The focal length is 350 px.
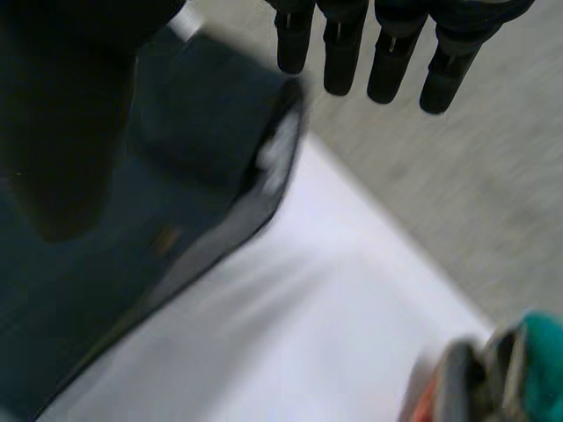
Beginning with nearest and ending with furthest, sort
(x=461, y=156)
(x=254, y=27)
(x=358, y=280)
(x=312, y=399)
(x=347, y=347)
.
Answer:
(x=312, y=399) < (x=347, y=347) < (x=358, y=280) < (x=461, y=156) < (x=254, y=27)

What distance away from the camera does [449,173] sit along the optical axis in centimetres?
57.1

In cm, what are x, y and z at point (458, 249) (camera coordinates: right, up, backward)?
(30.6, -7.0, -58.5)

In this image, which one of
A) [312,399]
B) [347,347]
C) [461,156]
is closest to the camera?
[312,399]

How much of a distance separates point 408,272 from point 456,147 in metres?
0.217

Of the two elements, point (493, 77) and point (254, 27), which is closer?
point (493, 77)

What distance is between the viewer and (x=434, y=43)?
549 millimetres

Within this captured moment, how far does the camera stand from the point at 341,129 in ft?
2.159

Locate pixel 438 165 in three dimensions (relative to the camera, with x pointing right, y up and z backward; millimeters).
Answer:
(268, 71, -579)

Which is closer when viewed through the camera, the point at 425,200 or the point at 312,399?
the point at 312,399

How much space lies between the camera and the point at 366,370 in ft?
1.067

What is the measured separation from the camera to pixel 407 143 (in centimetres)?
59.9

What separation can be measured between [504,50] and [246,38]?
1.571ft

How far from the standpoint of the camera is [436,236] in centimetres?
60.1

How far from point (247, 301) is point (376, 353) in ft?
0.501

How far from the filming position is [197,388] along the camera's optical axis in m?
0.223

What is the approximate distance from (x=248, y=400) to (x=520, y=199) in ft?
1.663

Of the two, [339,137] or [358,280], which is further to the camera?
[339,137]

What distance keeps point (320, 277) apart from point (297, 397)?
0.479ft

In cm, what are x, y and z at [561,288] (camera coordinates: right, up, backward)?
(42.7, -12.2, -51.8)

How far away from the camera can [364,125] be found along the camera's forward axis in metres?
0.633

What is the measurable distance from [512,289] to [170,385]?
55.8 centimetres

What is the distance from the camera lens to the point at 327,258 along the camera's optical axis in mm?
423
